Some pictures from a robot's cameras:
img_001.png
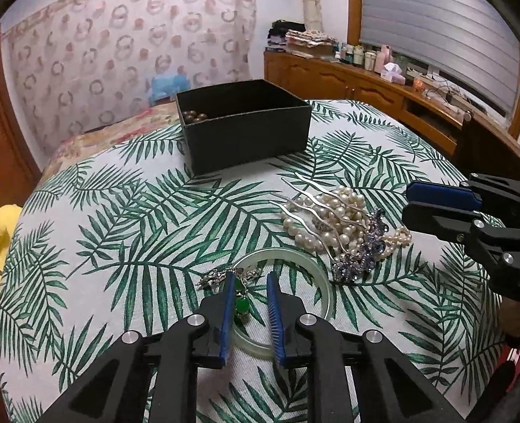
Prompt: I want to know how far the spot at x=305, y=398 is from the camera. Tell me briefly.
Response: Roughly 8.6 cm.

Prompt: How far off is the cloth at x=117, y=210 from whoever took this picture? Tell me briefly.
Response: 17.8 cm, roughly.

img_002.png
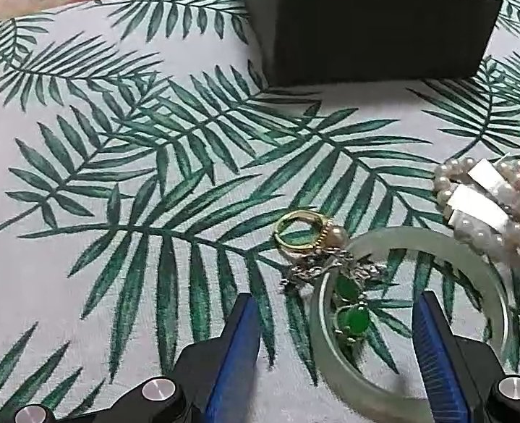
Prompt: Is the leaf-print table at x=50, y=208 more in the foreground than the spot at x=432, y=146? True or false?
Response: true

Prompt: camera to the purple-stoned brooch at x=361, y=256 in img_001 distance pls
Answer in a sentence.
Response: Its depth is about 13.5 cm.

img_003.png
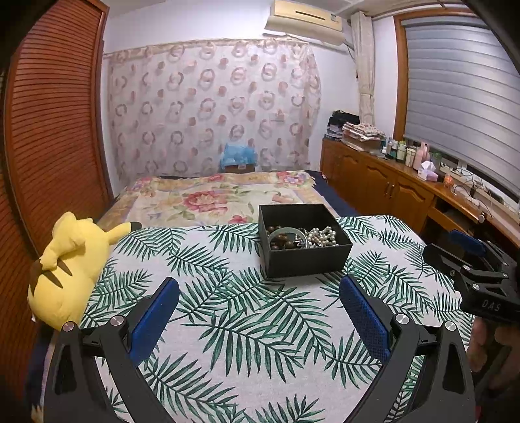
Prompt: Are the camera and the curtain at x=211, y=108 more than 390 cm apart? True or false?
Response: false

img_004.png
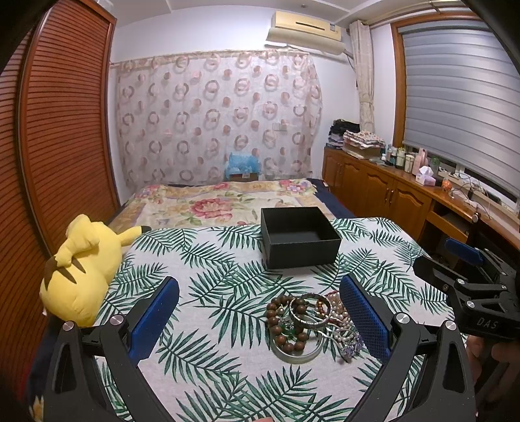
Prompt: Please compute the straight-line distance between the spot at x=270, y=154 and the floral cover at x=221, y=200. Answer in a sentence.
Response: It's about 111.3 cm.

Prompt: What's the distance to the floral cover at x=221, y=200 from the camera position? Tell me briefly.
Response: Maybe 130.2 cm.

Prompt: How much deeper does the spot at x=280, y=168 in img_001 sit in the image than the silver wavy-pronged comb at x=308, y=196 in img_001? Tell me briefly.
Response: Just about 3.1 cm.

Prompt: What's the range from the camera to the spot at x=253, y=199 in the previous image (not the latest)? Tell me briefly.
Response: Roughly 115.8 cm.

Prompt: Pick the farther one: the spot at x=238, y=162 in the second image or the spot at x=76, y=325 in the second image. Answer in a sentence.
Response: The spot at x=238, y=162 in the second image, it's more distant.

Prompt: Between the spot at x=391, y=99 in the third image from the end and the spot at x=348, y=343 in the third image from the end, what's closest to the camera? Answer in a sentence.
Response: The spot at x=348, y=343 in the third image from the end is closer.

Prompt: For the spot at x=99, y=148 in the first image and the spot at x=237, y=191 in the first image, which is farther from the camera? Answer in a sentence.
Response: The spot at x=99, y=148 in the first image is the more distant one.

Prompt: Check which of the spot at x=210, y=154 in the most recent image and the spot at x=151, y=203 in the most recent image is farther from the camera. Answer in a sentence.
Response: I think the spot at x=210, y=154 in the most recent image.

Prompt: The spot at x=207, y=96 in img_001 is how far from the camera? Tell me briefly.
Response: Around 26.2 cm.

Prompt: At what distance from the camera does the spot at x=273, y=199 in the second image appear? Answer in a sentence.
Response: The depth is 17.8 cm.

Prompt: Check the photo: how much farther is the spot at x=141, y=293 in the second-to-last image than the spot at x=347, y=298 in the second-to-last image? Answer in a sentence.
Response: The spot at x=141, y=293 in the second-to-last image sits 14.8 cm further back.

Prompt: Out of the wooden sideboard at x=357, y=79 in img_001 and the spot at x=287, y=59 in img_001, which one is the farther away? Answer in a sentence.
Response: The more distant is the spot at x=287, y=59 in img_001.

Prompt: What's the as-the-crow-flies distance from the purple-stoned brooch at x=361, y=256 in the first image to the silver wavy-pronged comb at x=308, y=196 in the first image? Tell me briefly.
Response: About 7.2 cm.

